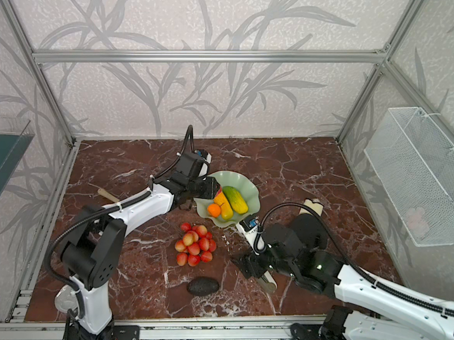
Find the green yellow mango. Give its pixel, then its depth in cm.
(238, 204), 97.8 cm
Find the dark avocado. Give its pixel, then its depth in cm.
(199, 286), 80.1 cm
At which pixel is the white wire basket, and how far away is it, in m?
(428, 205), 0.793 m
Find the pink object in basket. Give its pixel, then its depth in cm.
(417, 221), 74.8 cm
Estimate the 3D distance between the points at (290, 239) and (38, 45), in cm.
96.9
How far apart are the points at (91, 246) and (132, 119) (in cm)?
76.9
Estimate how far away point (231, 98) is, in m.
1.129
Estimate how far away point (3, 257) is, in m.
0.854
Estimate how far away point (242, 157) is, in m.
1.172
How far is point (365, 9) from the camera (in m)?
0.876
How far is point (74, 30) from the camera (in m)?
0.916
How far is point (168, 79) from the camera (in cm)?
106.2
